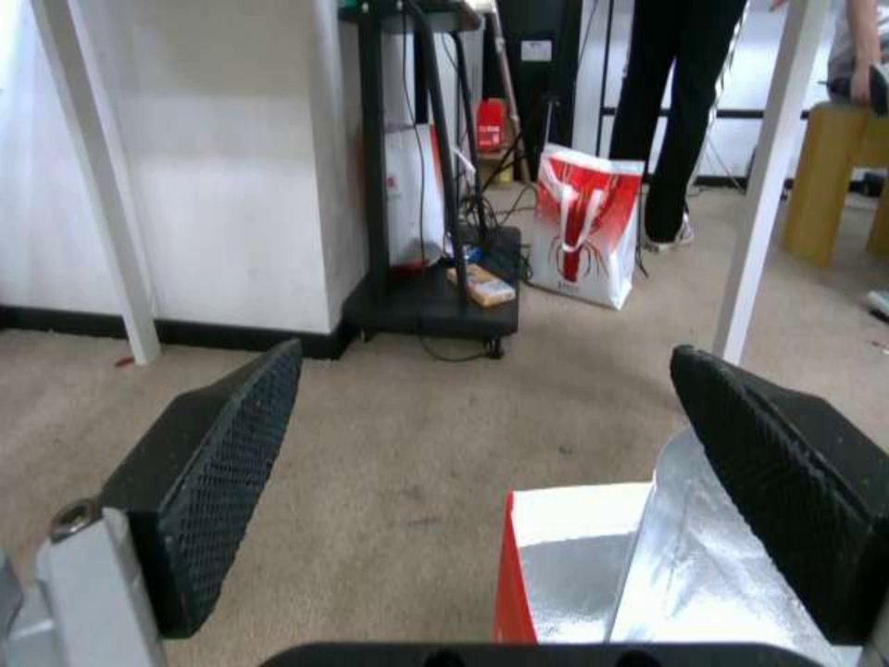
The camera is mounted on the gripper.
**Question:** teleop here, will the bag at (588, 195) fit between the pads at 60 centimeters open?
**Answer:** Yes

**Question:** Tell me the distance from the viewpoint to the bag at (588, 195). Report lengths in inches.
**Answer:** Approx. 47.0 inches

